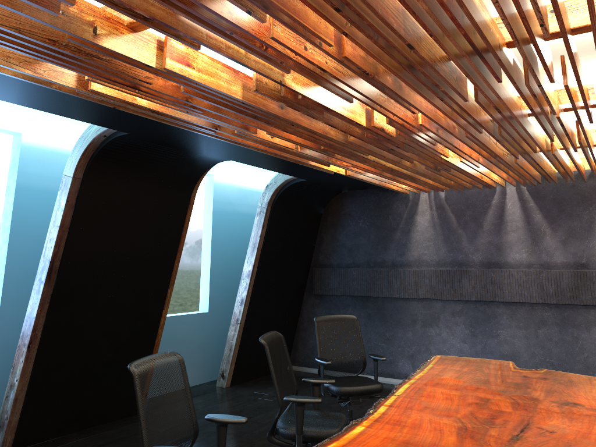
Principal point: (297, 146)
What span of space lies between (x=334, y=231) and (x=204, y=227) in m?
2.26

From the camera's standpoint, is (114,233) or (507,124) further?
(114,233)

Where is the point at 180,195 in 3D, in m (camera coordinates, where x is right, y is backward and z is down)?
(-1.45, -6.32, 0.60)

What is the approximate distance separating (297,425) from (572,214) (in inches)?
201

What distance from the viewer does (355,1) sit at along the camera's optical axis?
2280mm

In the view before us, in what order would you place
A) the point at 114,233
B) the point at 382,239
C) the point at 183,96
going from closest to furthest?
the point at 183,96, the point at 114,233, the point at 382,239

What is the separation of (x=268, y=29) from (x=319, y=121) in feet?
6.06

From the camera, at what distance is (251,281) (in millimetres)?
7773

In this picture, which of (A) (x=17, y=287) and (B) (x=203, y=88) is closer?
(B) (x=203, y=88)

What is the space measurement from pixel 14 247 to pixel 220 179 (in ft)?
11.9

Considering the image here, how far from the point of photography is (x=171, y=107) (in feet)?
12.3

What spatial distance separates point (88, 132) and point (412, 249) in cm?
528

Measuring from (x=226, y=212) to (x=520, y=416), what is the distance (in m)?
6.11

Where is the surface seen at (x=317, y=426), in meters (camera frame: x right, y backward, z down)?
(0.15, -3.93, 2.16)

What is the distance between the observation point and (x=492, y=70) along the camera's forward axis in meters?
2.98

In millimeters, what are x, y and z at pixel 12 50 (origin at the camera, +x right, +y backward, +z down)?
(-1672, -2989, -562)

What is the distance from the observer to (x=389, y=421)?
328cm

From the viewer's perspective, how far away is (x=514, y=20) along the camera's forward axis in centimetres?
253

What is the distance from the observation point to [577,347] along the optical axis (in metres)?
6.71

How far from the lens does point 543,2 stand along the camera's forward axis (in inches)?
98.3

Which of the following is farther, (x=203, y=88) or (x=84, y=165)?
(x=84, y=165)

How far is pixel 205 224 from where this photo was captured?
8560mm

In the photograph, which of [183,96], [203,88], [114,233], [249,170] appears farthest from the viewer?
[249,170]
